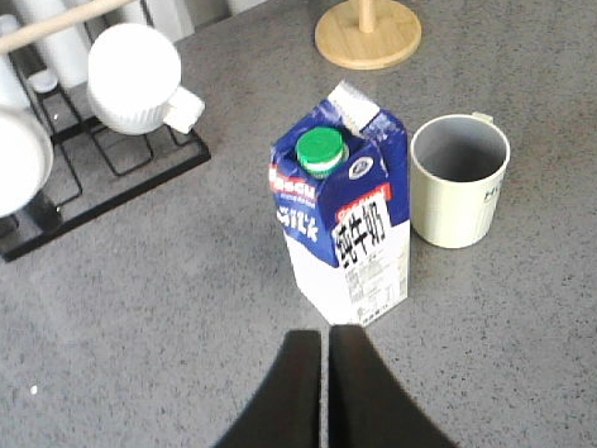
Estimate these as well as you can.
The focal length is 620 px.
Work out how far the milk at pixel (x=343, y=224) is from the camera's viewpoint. Roughly 42.5 cm.
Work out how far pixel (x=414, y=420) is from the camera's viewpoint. Roughly 8.0 cm.
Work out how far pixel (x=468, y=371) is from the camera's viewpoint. Roughly 50.4 cm.
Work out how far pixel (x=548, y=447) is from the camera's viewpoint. Roughly 46.1 cm.
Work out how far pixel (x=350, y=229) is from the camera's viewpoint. Roughly 43.3 cm.
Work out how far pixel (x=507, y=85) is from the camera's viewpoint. Roughly 69.6 cm.
